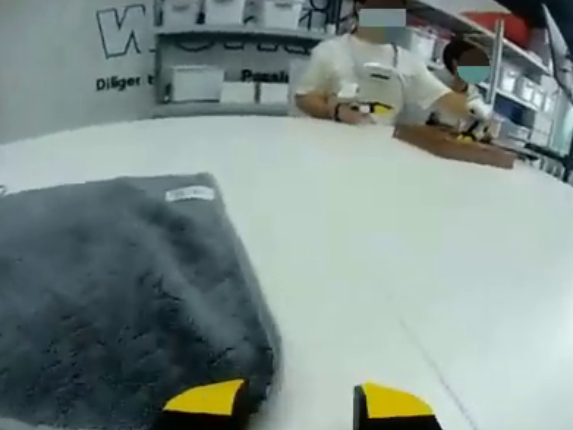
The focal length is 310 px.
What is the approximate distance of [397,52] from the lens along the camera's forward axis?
1113mm

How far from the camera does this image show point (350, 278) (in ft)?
0.712

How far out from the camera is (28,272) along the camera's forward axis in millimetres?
175

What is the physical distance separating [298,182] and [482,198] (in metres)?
0.309

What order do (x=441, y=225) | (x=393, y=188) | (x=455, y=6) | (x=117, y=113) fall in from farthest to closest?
(x=455, y=6) → (x=117, y=113) → (x=393, y=188) → (x=441, y=225)

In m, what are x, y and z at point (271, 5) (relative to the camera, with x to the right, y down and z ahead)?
(-0.100, -1.438, 1.762)

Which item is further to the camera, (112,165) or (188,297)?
(112,165)

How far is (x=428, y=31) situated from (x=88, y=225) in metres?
3.477

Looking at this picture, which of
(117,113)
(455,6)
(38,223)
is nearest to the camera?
(38,223)

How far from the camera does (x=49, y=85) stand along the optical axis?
1940mm

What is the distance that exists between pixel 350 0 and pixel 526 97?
7.431 ft

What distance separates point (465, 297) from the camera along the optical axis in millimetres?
201

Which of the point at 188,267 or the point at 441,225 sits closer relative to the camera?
the point at 188,267

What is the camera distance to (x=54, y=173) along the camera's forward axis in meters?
0.415

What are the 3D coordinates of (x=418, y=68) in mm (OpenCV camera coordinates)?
(550, -632, 1123)

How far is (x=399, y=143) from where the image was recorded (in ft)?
2.701

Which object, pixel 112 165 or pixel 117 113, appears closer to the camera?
pixel 112 165

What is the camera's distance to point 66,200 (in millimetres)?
299

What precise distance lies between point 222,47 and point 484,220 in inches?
101.91

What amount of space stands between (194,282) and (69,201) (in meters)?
0.228

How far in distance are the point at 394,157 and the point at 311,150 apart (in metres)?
0.183

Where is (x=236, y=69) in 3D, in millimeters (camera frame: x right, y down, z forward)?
(-427, -1268, 2460)

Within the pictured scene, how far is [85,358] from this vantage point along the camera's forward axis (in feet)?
0.405
